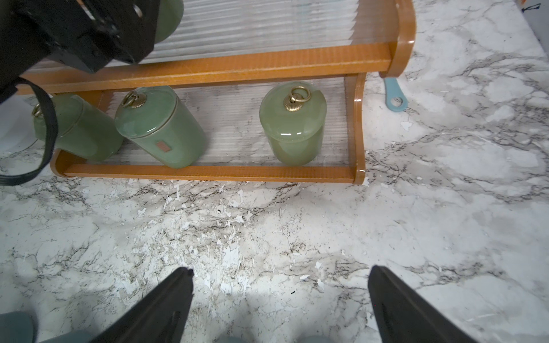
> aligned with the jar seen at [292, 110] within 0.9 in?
No
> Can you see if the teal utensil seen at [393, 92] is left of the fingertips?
No
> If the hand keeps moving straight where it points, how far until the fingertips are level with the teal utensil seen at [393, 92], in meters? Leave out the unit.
0.266
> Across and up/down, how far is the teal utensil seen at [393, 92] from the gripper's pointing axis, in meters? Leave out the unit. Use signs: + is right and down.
0.185, -0.055
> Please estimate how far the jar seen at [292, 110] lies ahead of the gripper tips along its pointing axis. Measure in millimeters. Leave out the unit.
146
